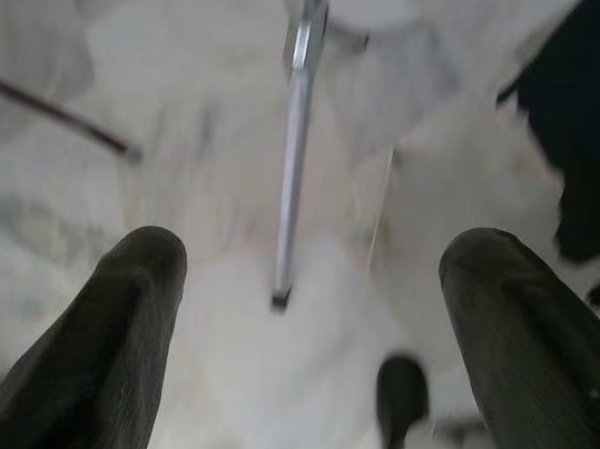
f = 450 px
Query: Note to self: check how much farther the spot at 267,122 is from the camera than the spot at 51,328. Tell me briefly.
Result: 26 inches more distance.
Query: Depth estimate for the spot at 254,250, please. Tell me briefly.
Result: Close to 26 inches.
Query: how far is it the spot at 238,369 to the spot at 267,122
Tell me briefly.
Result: ~15 inches
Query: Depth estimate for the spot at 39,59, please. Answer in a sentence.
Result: The depth is 32 inches.
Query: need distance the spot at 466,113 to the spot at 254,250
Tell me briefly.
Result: Approximately 15 inches.
